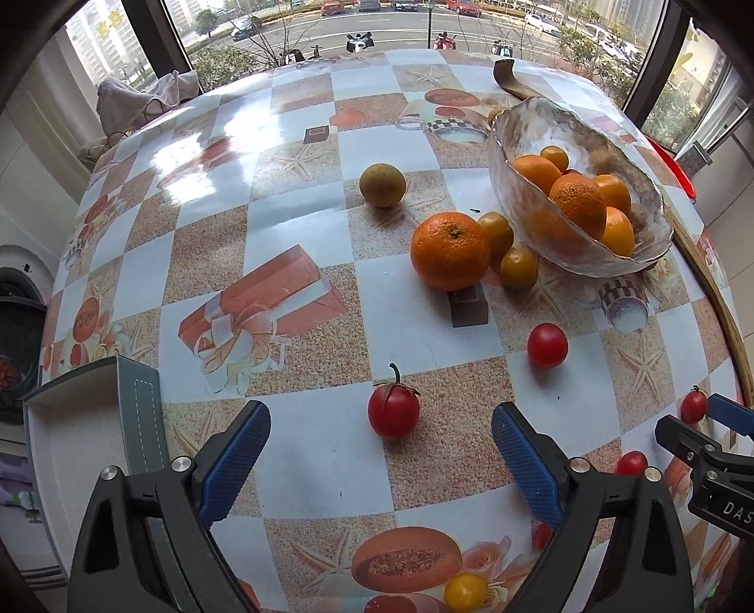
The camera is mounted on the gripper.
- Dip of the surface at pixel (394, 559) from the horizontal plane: 0 degrees
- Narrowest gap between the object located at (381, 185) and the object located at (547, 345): 4in
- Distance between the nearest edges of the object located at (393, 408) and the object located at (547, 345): 2in
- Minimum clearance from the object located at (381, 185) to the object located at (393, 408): 4in
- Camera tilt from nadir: 22 degrees
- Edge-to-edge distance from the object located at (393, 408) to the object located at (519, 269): 3in
